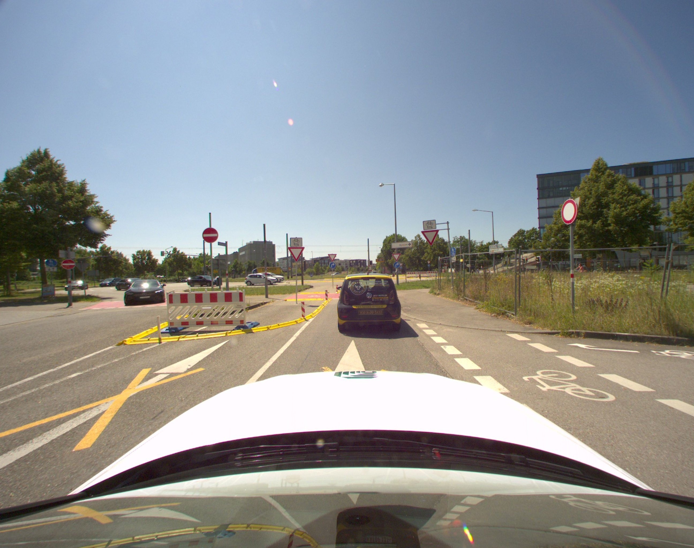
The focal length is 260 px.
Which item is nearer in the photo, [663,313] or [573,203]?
[663,313]

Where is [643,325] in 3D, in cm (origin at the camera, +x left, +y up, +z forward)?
(-632, -114, 563)

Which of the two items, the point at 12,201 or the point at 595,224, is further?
the point at 595,224

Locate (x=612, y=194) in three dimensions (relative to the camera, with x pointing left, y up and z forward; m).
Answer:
(-31.47, 9.32, 31.37)

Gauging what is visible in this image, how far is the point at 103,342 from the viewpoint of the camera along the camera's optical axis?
6113mm

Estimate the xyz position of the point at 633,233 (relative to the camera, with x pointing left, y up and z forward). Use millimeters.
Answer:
(-32529, 4403, 29975)

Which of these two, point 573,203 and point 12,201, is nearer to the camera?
point 12,201

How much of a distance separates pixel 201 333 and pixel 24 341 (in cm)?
449

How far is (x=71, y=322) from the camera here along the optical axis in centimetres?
950

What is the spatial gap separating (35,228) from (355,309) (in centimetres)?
2742

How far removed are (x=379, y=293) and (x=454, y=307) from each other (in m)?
4.30

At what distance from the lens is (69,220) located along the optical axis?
21.2 m

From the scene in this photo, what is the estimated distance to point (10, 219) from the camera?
18575mm

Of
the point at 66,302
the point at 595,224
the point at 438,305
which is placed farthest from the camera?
the point at 595,224

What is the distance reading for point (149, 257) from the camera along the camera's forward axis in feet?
229

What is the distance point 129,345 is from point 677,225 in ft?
170

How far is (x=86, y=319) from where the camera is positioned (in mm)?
9948

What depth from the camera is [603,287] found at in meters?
9.71

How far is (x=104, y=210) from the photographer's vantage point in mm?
24516

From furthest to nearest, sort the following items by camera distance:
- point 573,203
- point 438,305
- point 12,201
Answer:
1. point 573,203
2. point 12,201
3. point 438,305

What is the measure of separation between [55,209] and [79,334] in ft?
69.9

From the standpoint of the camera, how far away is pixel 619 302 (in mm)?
6419

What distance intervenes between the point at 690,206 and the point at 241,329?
1945 inches
